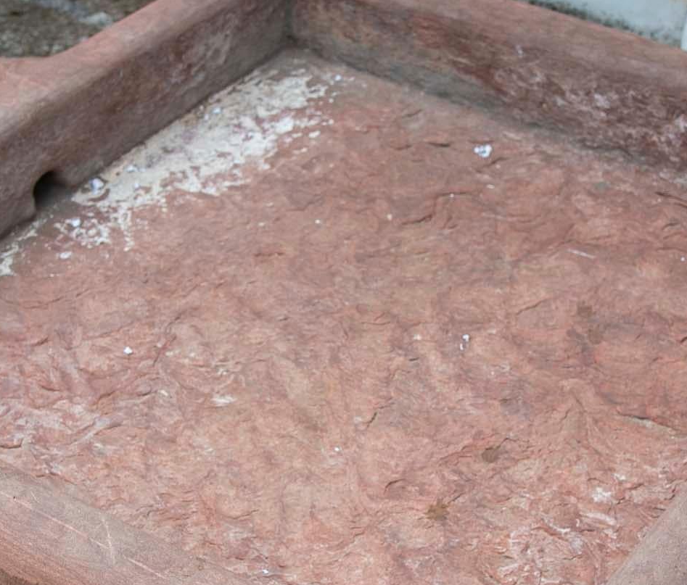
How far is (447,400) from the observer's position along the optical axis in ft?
7.72

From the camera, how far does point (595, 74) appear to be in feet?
9.06

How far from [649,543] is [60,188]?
133 cm

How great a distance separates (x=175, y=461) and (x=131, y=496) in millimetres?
93

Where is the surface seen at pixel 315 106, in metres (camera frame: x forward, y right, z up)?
(2.97, -0.05, 0.33)

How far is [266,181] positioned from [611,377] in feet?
2.42

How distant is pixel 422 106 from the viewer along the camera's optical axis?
296 cm

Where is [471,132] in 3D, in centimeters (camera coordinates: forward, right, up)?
(289, 22, 28)

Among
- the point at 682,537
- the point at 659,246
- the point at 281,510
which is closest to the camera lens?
the point at 682,537

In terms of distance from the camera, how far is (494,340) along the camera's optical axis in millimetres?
2466

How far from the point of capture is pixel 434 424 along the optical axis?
91.0 inches

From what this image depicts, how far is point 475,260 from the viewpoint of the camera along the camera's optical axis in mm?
2627

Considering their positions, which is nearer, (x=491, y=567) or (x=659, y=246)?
(x=491, y=567)

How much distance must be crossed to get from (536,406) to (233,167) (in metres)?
0.78

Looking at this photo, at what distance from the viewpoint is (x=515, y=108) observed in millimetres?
2899

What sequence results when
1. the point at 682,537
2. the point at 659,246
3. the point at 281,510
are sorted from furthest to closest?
the point at 659,246, the point at 281,510, the point at 682,537

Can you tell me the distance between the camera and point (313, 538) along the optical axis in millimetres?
2116

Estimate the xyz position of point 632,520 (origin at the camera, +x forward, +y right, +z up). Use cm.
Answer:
(214, 38, -30)

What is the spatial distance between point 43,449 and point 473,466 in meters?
0.60

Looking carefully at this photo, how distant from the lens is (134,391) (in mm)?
2367

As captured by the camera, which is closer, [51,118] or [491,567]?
[491,567]

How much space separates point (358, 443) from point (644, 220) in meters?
0.70
